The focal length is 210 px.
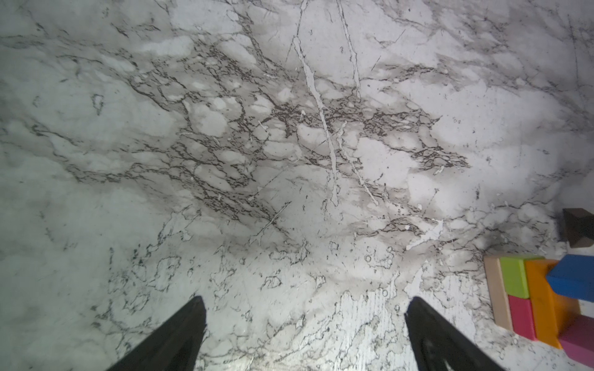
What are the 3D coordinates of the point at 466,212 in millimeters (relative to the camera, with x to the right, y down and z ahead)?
(161, 21, 208)

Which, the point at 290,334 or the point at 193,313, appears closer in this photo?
the point at 193,313

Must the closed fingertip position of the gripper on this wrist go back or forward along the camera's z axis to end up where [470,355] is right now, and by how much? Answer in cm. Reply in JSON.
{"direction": "back", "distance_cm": 3.2}

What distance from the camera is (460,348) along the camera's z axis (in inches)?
2.56

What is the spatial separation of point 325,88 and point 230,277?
17.8 centimetres

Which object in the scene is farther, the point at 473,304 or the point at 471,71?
the point at 471,71

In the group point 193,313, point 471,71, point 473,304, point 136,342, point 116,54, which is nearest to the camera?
point 193,313

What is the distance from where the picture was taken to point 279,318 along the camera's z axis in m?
0.161

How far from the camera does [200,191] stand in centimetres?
16.4

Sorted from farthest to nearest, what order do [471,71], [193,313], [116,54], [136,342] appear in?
[471,71] > [116,54] > [136,342] > [193,313]

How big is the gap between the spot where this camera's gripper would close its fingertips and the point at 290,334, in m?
0.086

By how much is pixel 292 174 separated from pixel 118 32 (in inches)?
7.10

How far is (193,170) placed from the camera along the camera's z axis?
0.543ft

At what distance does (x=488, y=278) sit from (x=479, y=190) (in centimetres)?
8.1

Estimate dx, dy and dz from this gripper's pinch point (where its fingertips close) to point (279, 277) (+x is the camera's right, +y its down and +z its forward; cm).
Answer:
(-2.0, 1.4, 7.1)

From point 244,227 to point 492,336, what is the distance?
0.246 metres

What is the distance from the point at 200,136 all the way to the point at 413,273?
215 millimetres

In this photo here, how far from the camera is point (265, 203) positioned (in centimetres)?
17.2

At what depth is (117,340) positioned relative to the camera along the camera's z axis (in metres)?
0.140

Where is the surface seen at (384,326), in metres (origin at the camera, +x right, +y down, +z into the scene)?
(0.066, 0.107, 0.175)

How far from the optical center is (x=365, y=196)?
0.190 metres

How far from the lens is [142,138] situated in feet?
0.532

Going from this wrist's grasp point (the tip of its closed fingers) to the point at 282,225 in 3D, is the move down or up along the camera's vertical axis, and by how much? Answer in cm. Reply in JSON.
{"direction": "up", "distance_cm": 2.4}

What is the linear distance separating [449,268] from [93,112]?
32.4cm

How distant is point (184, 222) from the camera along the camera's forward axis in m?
0.159

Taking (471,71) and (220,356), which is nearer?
(220,356)

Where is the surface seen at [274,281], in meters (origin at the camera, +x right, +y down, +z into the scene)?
(-0.025, 0.067, 0.164)
